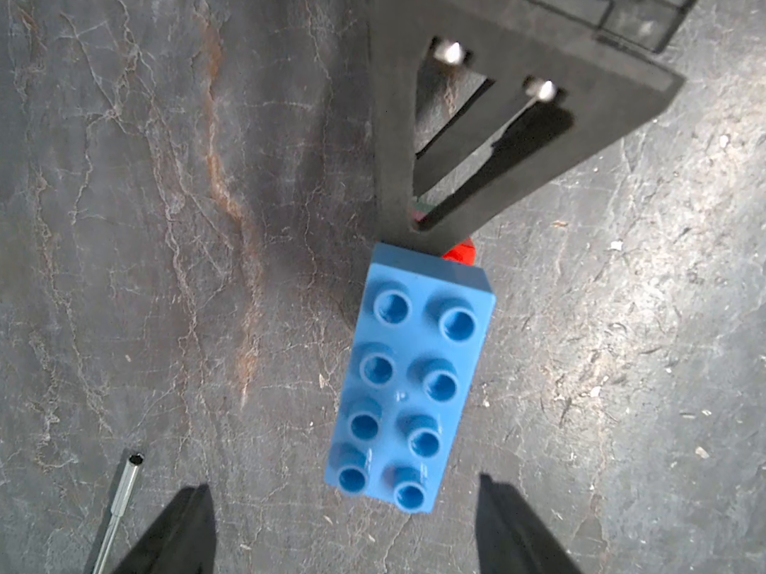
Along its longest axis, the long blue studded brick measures seven centimetres.
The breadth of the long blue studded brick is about three centimetres.
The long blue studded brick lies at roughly twelve centimetres from the camera.
